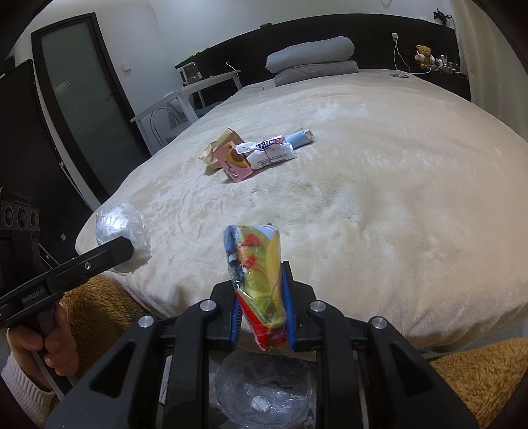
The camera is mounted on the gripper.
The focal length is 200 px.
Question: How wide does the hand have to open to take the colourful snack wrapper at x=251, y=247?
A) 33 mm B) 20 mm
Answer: B) 20 mm

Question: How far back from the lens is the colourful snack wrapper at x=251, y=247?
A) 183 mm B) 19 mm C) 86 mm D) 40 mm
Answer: C) 86 mm

